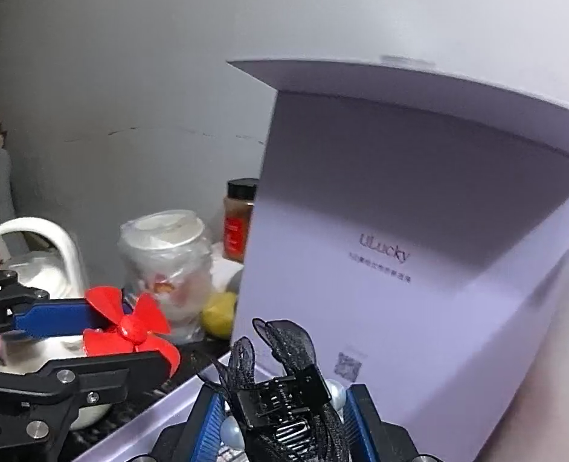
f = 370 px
In this image, the depth of the spot at (328, 69) is roughly 190 millimeters.
A straight line from the spot at (131, 284) to the spot at (328, 69) would be 301 millimeters long.
The estimated depth of the spot at (131, 284) from the camera is 375 millimeters.
Comparing the spot at (468, 61) and the spot at (160, 78), the more distant object is the spot at (160, 78).
From the lens, the spot at (387, 411) is about 224 millimeters away.
